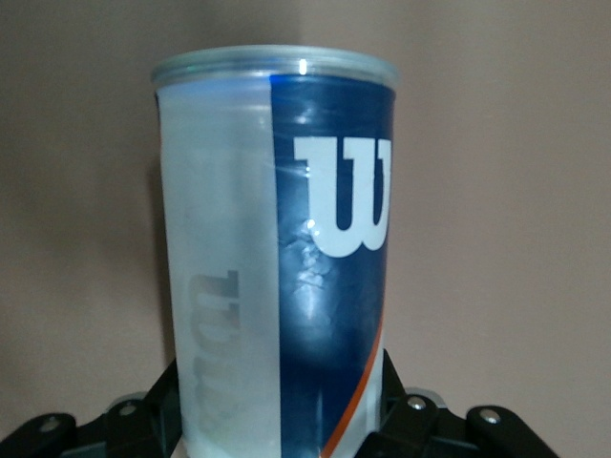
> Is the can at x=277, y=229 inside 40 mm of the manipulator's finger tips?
Nope
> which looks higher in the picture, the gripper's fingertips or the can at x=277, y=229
The can at x=277, y=229
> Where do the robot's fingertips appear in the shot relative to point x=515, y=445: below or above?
Above
